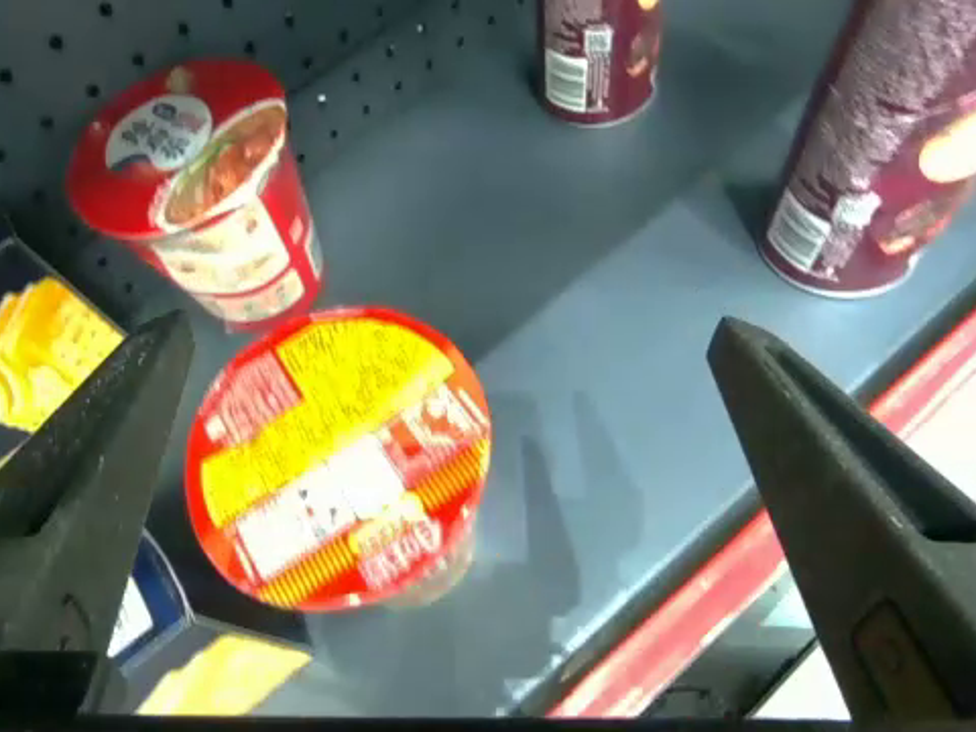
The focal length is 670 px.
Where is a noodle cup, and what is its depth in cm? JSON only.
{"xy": [184, 184], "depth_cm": 27.2}
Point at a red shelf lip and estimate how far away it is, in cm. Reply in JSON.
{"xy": [657, 649], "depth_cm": 26.4}
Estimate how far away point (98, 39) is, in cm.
28.7
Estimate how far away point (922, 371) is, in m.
0.28
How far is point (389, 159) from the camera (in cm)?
39.8
